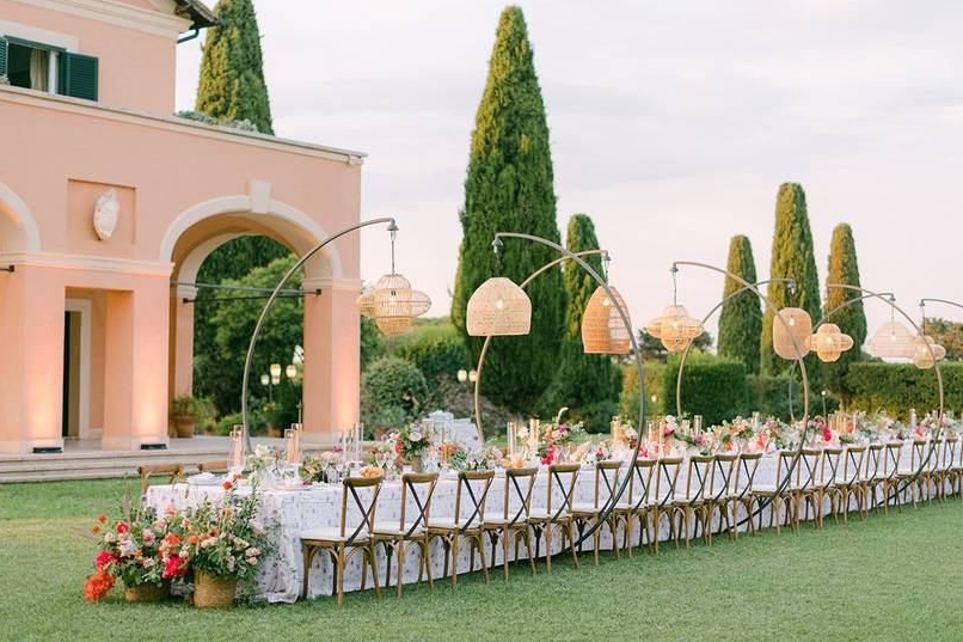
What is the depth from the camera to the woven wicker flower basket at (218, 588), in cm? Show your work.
Edges: (193, 590), (237, 590)
True size across the line of sight ≈ 26.9 cm
Size in pixels = 237 − 193 = 44 px
Focal length ≈ 1270 px
Distance from the camera = focal length × true size ÷ size in pixels = 1270 × 26.9 ÷ 44 = 776.4 cm
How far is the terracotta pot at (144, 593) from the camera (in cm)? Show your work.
Edges: (124, 593), (169, 593)
True size across the line of sight ≈ 28.0 cm
Size in pixels = 169 − 124 = 45 px
Distance from the camera = focal length × true size ÷ size in pixels = 1270 × 28.0 ÷ 45 = 790.2 cm
